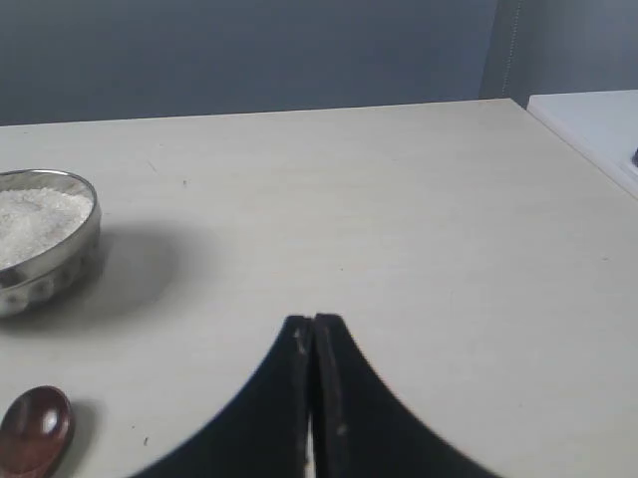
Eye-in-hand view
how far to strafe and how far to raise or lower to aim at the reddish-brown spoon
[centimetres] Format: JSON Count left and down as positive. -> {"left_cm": 15.6, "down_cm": 13.6}
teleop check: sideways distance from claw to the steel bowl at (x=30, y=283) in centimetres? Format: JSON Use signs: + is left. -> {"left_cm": 18.3}
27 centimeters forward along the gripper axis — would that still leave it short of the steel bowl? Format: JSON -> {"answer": false}
